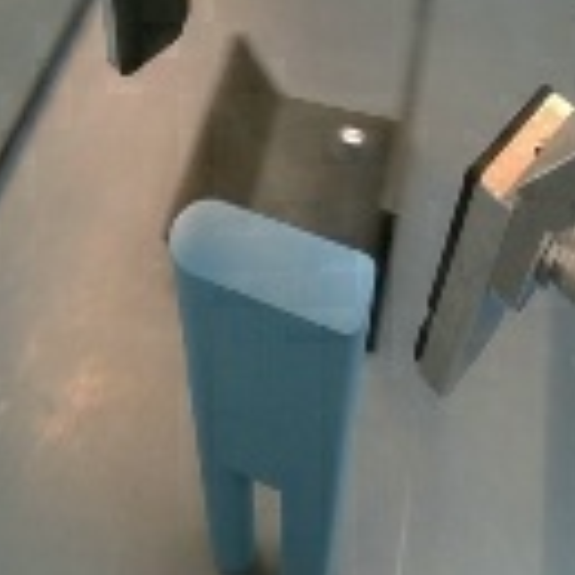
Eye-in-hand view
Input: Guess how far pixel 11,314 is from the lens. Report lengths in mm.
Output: 350 millimetres.
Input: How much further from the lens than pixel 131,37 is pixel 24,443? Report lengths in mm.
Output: 169 millimetres.
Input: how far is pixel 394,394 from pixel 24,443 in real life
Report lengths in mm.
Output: 174 millimetres.
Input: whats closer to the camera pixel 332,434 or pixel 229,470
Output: Pixel 332,434.
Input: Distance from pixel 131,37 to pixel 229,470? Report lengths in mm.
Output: 125 millimetres.
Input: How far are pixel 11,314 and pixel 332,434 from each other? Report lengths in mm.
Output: 220 millimetres.
